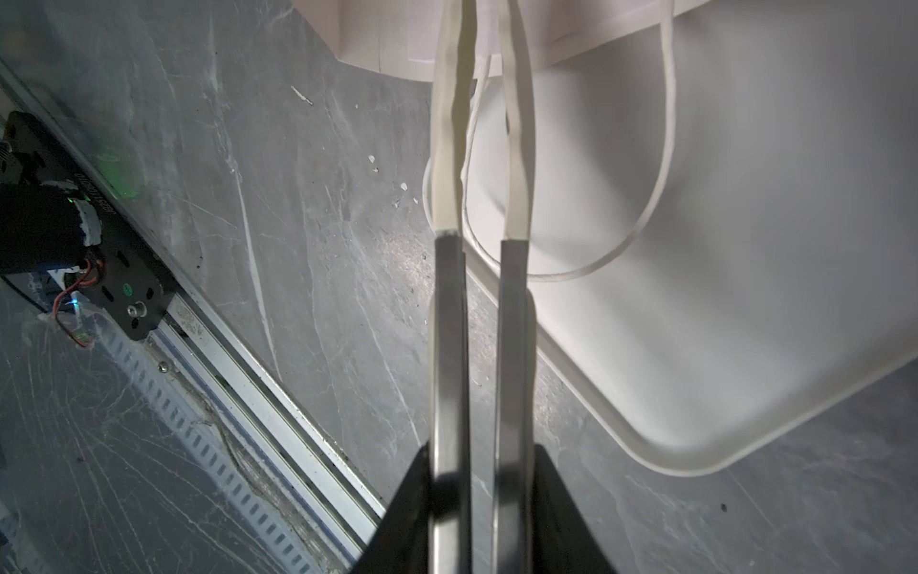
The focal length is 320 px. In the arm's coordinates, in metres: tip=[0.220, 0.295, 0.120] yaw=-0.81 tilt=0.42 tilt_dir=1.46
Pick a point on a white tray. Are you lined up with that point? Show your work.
White tray: pixel (753, 312)
Going straight down, the gripper lands at: (476, 462)
Error right in the image: about 0.114 m
Error up in the image: about 0.024 m
Image right, in the arm's axes = (cos(yaw), sin(yaw)) = (cos(-0.81), sin(-0.81)) = (0.689, -0.724)
Image up, in the arm's axes = (-sin(yaw), cos(yaw)) = (0.724, 0.689)
Move = error right * image right + error up * image up = 0.114 * (0.689, -0.724) + 0.024 * (0.724, 0.689) = (0.096, -0.066) m
New position = tip + move = (0.220, 0.295) + (0.096, -0.066) = (0.316, 0.229) m
Length of the move = sqrt(0.096^2 + (-0.066)^2) = 0.116 m
Lined up (within 0.02 m)? 0.116 >= 0.02, so no
